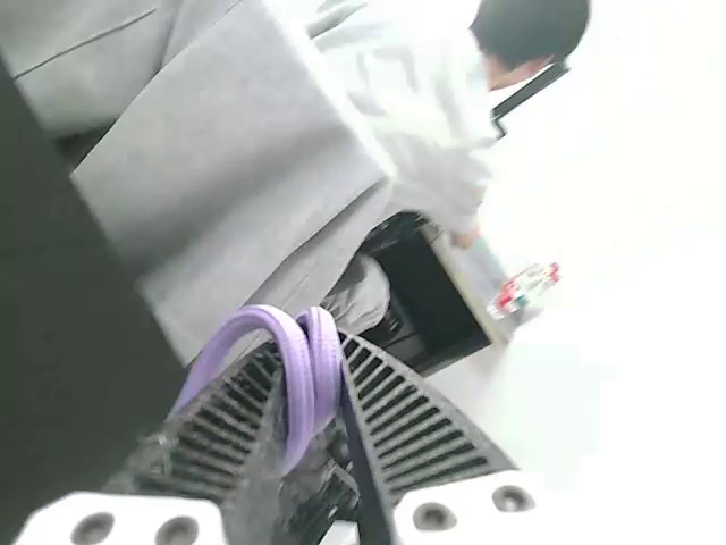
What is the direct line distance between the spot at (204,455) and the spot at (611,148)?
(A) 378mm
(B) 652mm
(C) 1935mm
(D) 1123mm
C
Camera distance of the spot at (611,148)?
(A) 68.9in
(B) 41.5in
A
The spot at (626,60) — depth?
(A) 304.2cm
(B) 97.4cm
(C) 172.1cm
C
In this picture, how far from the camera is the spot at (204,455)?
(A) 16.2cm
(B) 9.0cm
B
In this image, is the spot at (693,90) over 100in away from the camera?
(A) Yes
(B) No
B
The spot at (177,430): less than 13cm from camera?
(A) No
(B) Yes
B
